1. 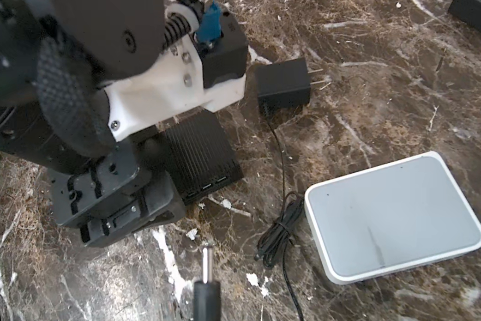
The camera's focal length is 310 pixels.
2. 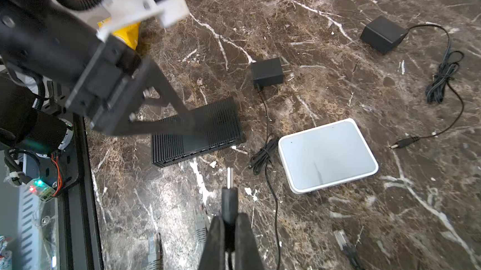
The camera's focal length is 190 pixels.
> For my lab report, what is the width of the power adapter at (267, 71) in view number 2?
Around 4.9 cm.
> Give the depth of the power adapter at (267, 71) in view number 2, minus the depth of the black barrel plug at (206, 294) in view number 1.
21.5 cm.
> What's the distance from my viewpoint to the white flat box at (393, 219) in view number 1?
Around 22.1 cm.
